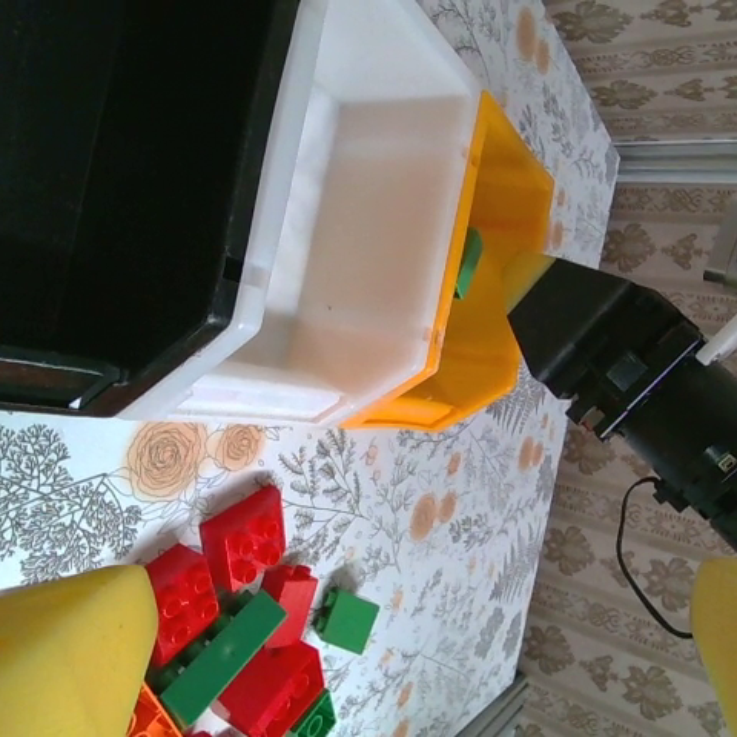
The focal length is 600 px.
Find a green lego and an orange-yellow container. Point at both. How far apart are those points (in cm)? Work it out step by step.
Green lego: pixel (344, 621), depth: about 36.4 cm
Orange-yellow container: pixel (505, 200), depth: about 39.6 cm
Difference across the image: about 28.5 cm
Depth difference = 39.6 - 36.4 = 3.2 cm
Distance = sqrt(difference across the image^2 + depth difference^2) = sqrt(28.5^2 + 3.2^2) = 28.7 cm
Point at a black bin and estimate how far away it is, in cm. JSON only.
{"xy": [92, 131], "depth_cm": 21.3}
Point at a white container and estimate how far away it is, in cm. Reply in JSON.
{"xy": [380, 99], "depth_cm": 30.7}
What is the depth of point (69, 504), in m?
0.23
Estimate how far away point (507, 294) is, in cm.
29.1
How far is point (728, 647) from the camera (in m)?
0.08
